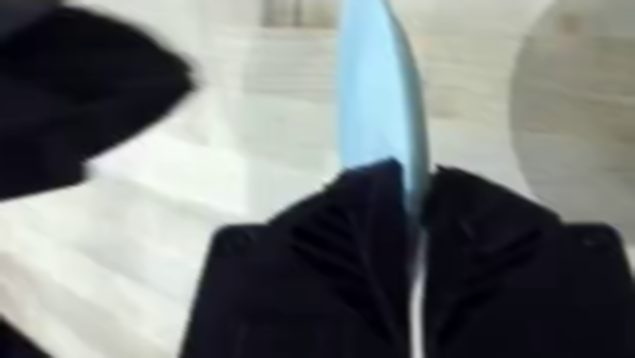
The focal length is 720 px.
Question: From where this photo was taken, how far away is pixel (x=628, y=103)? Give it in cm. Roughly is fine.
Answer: Close to 30 centimetres.

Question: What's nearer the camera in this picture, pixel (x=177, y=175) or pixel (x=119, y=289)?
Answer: Closer: pixel (x=177, y=175)

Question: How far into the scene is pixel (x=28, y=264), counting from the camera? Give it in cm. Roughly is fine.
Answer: About 88 centimetres from the camera.

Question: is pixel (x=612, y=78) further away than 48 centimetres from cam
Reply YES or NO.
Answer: NO

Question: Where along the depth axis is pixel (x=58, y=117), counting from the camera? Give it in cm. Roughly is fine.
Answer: Roughly 29 centimetres.

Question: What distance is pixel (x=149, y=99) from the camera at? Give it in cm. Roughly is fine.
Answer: 31 centimetres from the camera.

